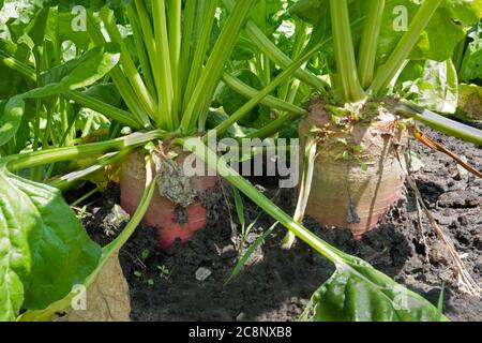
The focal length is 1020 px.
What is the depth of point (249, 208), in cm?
111.4
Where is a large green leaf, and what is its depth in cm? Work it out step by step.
Position in the image: (366, 297)
Opposite edges: (316, 292), (447, 318)
Size in pixels = √((447 - 316)² + (318 - 292)²) = 134 px
Actual size ≈ 11.4 cm
Depth = focal length × actual size / size in pixels = 1020 × 11.4 / 134 = 86.8 cm
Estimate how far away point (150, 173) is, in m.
1.032
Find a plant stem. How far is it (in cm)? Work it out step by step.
Position in the image: (80, 151)
Opposite edges: (1, 162), (168, 134)
Size in pixels = √((168 - 1)² + (162 - 134)²) = 169 px
Actual size ≈ 16.2 cm
Depth = focal length × actual size / size in pixels = 1020 × 16.2 / 169 = 97.8 cm
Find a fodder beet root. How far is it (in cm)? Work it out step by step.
Position in the image: (355, 167)
Opposite edges: (354, 236), (361, 104)
Size in pixels = √((361 - 354)² + (236 - 104)²) = 132 px
Actual size ≈ 13.4 cm
Depth = focal length × actual size / size in pixels = 1020 × 13.4 / 132 = 103.5 cm
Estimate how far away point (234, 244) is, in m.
1.052
